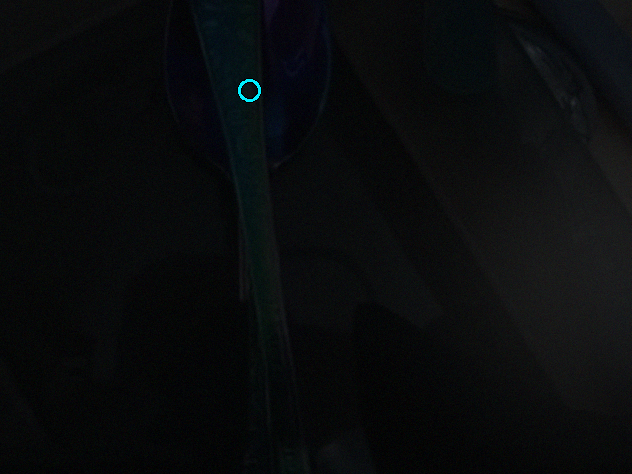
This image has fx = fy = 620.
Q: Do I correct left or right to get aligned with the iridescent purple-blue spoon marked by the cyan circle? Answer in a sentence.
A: It's left for the iridescent purple-blue spoon marked by the cyan circle.
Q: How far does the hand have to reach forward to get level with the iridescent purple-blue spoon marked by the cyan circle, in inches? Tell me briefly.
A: Close to 1.1 inches.
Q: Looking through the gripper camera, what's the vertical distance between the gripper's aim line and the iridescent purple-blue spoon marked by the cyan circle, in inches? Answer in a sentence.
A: Nudge it 1.5 inches up.
